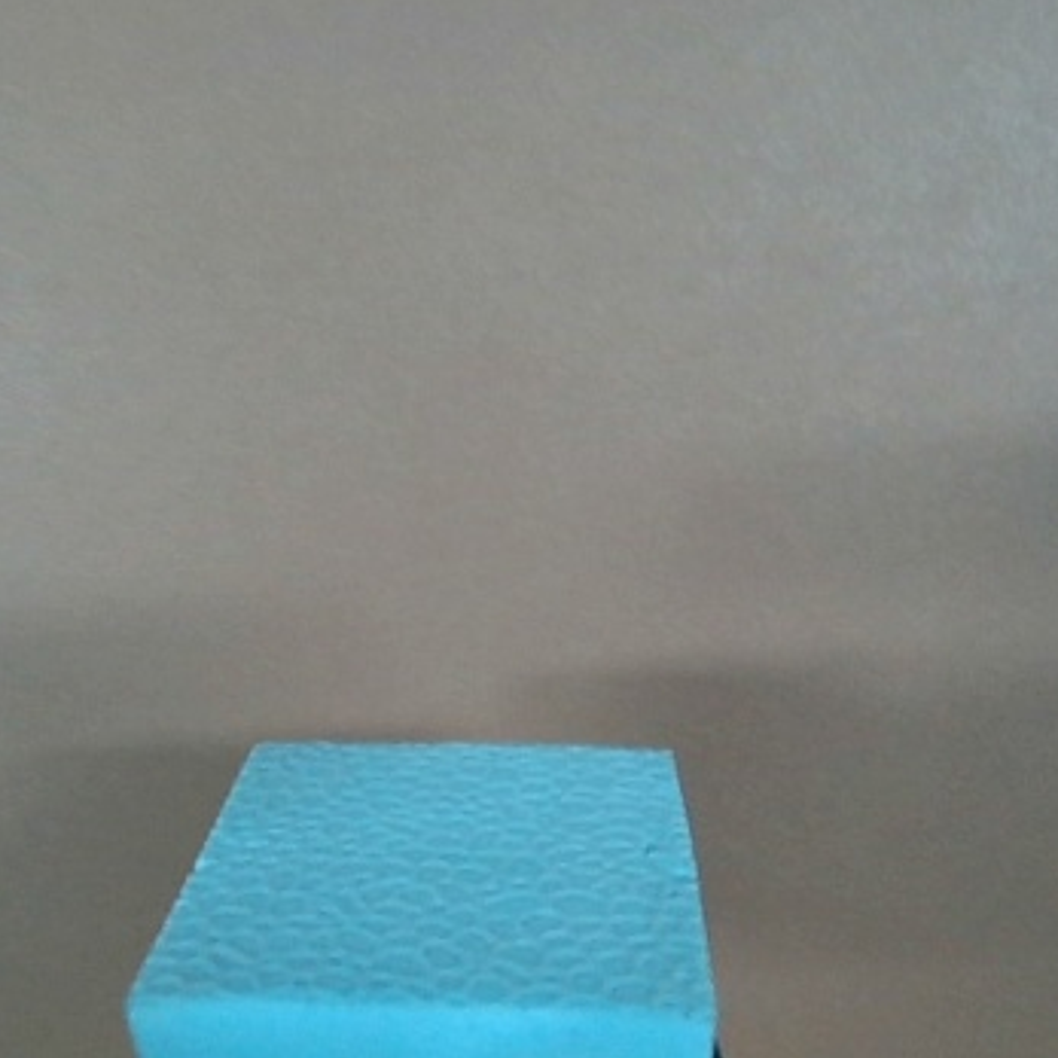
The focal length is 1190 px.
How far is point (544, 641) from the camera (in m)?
0.258
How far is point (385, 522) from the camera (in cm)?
25.2
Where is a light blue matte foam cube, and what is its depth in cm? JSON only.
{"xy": [422, 1010], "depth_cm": 11.5}
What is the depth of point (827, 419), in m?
0.252
